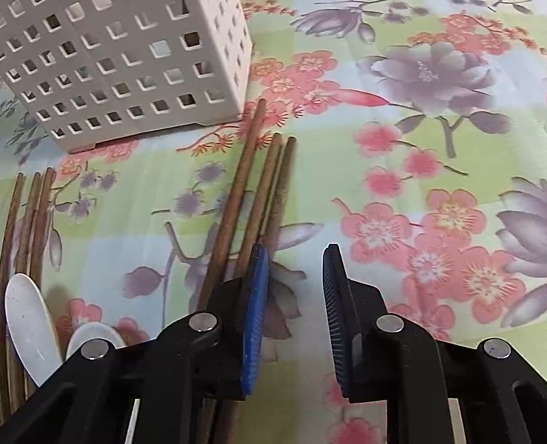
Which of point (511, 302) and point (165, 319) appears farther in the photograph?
point (165, 319)

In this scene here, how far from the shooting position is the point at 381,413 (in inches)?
4.25

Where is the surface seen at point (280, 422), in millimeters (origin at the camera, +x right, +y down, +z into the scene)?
(2, 74, 115)

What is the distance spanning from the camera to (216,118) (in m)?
0.193

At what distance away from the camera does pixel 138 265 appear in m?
0.162

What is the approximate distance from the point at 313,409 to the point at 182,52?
6.48 inches

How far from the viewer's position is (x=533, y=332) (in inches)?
4.11

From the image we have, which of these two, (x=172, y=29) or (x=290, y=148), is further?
(x=290, y=148)

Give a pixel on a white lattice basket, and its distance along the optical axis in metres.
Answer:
(107, 34), 0.139 metres

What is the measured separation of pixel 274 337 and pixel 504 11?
294mm

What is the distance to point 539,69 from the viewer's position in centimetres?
16.5

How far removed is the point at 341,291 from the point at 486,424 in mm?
51

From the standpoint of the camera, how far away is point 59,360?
0.133 meters

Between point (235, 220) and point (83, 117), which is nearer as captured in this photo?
point (235, 220)

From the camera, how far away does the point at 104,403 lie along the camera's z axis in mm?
58

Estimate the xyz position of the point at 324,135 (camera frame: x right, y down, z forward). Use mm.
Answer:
(26, -44, 176)

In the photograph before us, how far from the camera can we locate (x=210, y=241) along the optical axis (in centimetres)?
16.0
